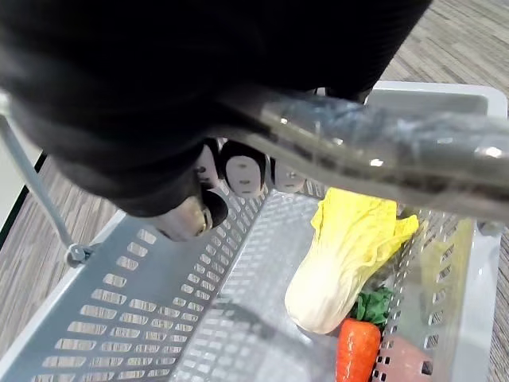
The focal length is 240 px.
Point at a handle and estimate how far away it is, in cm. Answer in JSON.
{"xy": [444, 161], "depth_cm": 4.9}
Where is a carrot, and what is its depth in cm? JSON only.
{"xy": [359, 369], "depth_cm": 24.0}
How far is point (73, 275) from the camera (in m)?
0.192
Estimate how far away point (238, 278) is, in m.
0.365
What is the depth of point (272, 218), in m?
0.399
